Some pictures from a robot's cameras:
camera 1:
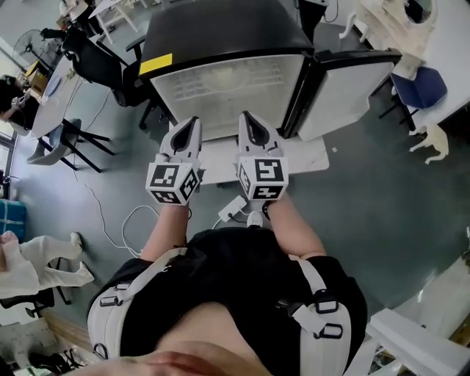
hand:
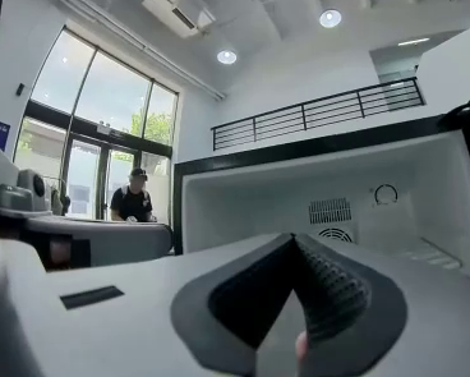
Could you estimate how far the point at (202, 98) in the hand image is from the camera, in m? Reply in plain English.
The z-distance from the camera to the point at (202, 98) in the hand image is 5.15 m.
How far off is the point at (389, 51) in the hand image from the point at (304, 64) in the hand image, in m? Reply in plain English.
The distance of the point at (304, 64) in the hand image from the point at (389, 51) in the hand image is about 2.19 m.
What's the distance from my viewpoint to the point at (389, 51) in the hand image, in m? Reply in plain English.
From the lens, the point at (389, 51) in the hand image is about 2.78 m away.
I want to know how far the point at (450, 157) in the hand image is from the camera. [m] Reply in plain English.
The point at (450, 157) in the hand image is at a depth of 0.13 m.
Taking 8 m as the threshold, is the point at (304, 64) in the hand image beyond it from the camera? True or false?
false
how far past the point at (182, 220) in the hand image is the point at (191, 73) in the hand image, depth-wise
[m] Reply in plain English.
The difference in camera distance, the point at (191, 73) in the hand image minus the point at (182, 220) in the hand image, is 4.06 m.
